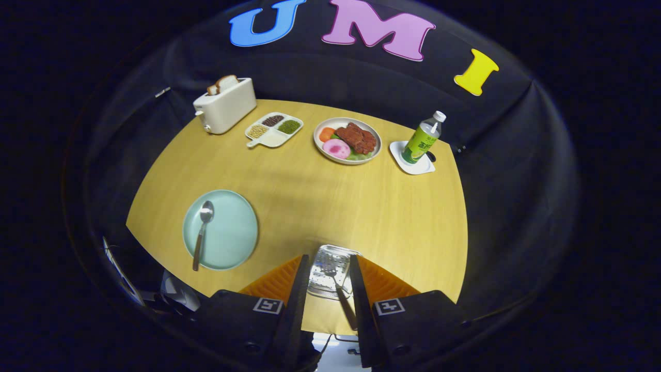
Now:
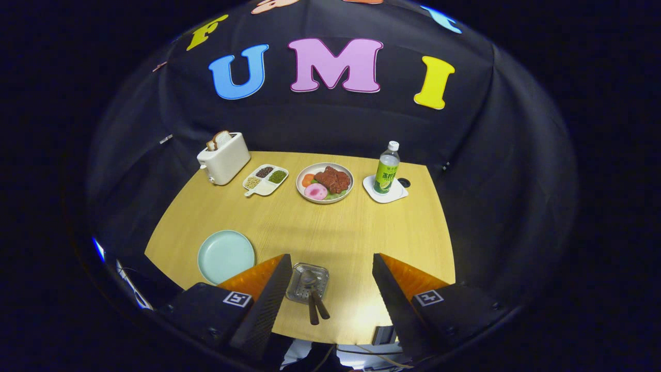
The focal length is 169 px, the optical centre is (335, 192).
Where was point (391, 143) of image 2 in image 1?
[438, 113]
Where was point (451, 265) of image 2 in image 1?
[464, 257]
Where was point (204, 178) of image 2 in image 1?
[198, 126]
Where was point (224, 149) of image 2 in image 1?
[227, 94]
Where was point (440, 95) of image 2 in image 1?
[480, 84]
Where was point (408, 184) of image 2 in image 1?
[433, 159]
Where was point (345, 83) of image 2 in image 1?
[386, 45]
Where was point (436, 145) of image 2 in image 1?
[461, 127]
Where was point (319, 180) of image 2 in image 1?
[342, 136]
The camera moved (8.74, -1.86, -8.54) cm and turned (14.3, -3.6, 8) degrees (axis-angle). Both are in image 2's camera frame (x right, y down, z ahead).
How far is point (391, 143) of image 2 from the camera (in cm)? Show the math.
Match in image 1: (438, 113)
Lens distortion: too large to triangulate
Depth by eye ≈ 43.1 cm
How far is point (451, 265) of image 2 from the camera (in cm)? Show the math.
Match in image 1: (464, 257)
Lens distortion: too large to triangulate
Depth by eye ≈ 34.9 cm
